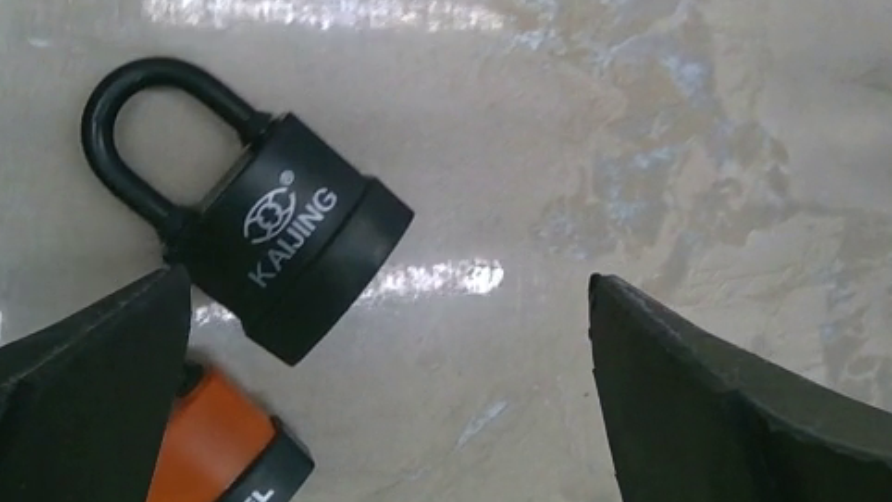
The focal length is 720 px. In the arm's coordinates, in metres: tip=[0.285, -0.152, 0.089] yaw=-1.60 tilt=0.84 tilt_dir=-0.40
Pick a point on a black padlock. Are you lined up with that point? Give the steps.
Black padlock: at (293, 232)
Spot straight below the gripper: (321, 244)
Gap right in the picture ≈ -0.007 m
Gap up in the picture ≈ 0.004 m
Picture right, in the arm's axes = (cos(yaw), sin(yaw)) = (cos(-1.60), sin(-1.60)) = (-0.029, -1.000)
Picture up, in the arm's axes = (-sin(yaw), cos(yaw)) = (1.000, -0.029)
Move = gap right * picture right + gap up * picture up = -0.007 * (-0.029, -1.000) + 0.004 * (1.000, -0.029) = (0.004, 0.007) m
Goal = tip + move = (0.285, -0.152) + (0.004, 0.007) = (0.289, -0.145) m
Distance to move = sqrt(0.004^2 + 0.007^2) = 0.008 m
Lined up (within 0.02 m)? 0.008 < 0.02, so yes
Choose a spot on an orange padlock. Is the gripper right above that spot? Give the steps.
Orange padlock: at (232, 467)
Spot straight below the gripper: (321, 244)
Gap right in the picture ≈ -0.024 m
Gap up in the picture ≈ -0.062 m
Picture right, in the arm's axes = (cos(yaw), sin(yaw)) = (cos(-1.60), sin(-1.60)) = (-0.029, -1.000)
Picture up, in the arm's axes = (-sin(yaw), cos(yaw)) = (1.000, -0.029)
Move = gap right * picture right + gap up * picture up = -0.024 * (-0.029, -1.000) + (-0.062) * (1.000, -0.029) = (-0.061, 0.026) m
Goal = tip + move = (0.285, -0.152) + (-0.061, 0.026) = (0.224, -0.126) m
Distance to move = sqrt((-0.061)^2 + 0.026^2) = 0.066 m
Lined up (within 0.02 m)? 0.066 >= 0.02, so no
